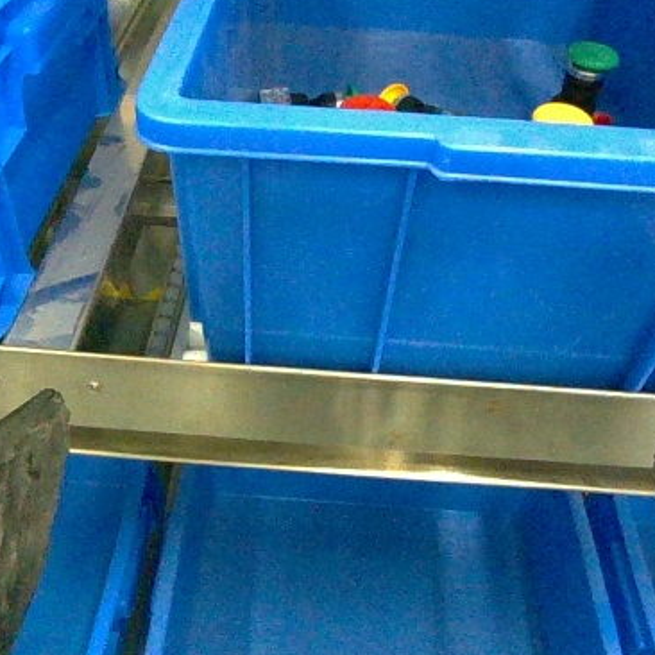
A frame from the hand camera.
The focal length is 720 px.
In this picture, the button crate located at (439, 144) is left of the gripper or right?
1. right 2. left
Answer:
1
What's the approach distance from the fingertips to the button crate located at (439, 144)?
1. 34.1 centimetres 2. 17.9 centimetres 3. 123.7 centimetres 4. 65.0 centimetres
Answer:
2
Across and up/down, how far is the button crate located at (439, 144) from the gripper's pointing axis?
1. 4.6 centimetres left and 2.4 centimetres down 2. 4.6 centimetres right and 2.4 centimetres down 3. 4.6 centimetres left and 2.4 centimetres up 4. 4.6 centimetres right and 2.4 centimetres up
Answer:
2
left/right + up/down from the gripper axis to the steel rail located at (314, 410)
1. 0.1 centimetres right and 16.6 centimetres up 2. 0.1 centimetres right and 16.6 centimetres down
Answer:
2
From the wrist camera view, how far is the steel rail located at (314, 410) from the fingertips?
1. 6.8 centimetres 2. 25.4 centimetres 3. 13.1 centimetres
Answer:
2
